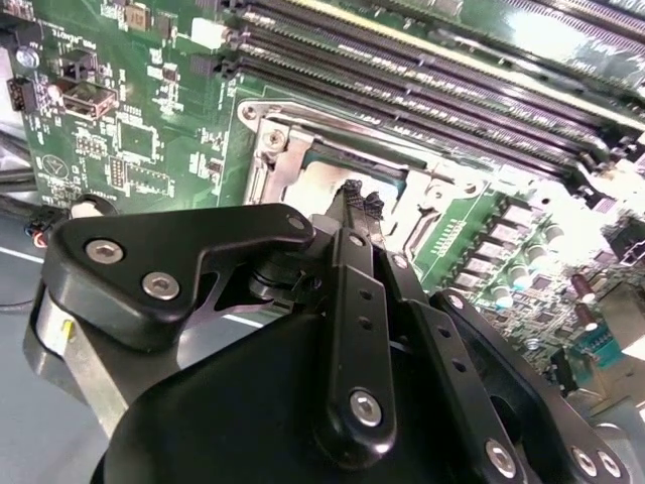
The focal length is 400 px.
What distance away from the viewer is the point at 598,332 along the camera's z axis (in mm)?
205

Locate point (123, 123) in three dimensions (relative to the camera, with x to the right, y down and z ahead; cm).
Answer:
(-8.3, -4.9, 16.7)

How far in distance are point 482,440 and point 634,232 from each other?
14.6 cm

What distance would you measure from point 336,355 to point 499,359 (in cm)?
5.3

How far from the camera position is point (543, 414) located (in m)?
0.085

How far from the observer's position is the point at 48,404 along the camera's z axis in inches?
6.75

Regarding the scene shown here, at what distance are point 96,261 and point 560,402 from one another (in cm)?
10.3

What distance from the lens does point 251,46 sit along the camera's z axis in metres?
0.138

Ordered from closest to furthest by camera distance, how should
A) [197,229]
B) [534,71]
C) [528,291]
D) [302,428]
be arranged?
[302,428]
[197,229]
[534,71]
[528,291]

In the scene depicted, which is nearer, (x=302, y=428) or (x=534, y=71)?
(x=302, y=428)

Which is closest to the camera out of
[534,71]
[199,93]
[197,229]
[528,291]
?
[197,229]

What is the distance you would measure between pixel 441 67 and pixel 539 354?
0.579 feet

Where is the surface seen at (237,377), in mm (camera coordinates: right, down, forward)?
(-14, 23, 66)

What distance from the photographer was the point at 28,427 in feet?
0.537

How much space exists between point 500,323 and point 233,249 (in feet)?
0.572

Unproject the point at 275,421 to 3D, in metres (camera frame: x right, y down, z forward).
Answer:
(-0.007, 0.028, 0.062)

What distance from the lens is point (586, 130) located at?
0.140 meters

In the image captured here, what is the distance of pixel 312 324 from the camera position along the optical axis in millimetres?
86

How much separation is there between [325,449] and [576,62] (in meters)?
0.140

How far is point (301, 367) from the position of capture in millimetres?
74

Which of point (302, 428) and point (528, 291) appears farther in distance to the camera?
point (528, 291)

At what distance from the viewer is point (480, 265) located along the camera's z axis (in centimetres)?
18.3
